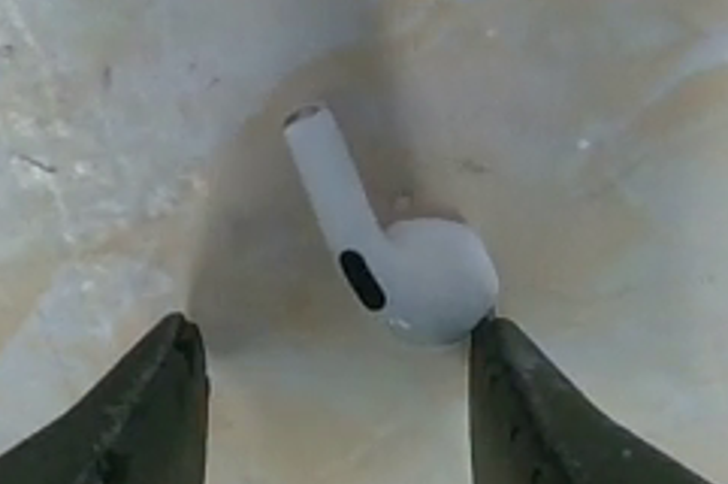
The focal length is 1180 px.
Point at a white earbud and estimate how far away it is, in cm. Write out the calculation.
Location: (421, 273)
Opposite edges: (296, 165), (478, 319)
Apparent span = √((478 - 296)² + (319 - 165)²) = 238 px
Actual span ≈ 3.0 cm
Distance = focal length × actual span / apparent span = 1180 × 3.0 / 238 = 14.9 cm
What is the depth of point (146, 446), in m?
0.11
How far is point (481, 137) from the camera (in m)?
0.14
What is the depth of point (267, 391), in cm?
15.7
